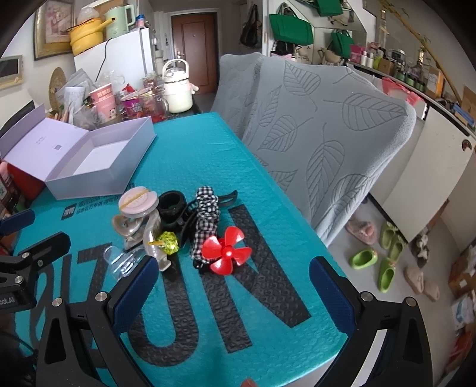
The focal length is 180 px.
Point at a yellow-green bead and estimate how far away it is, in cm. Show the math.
Location: (168, 243)
Edge pixels: (164, 232), (174, 253)
Size in pixels = sqrt((174 - 164)**2 + (253 - 232)**2) = 23 px
Physical size ~ 2.6 cm
Distance = focal length * physical size / size in pixels = 180 * 2.6 / 23 = 20.3 cm
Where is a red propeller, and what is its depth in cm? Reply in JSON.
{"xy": [227, 249], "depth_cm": 18.5}
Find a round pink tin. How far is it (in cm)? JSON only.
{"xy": [138, 201], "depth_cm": 20.7}
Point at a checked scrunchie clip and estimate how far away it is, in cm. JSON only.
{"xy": [206, 219], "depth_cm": 20.2}
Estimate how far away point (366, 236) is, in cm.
97.9
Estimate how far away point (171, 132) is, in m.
0.430
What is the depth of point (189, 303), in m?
0.168
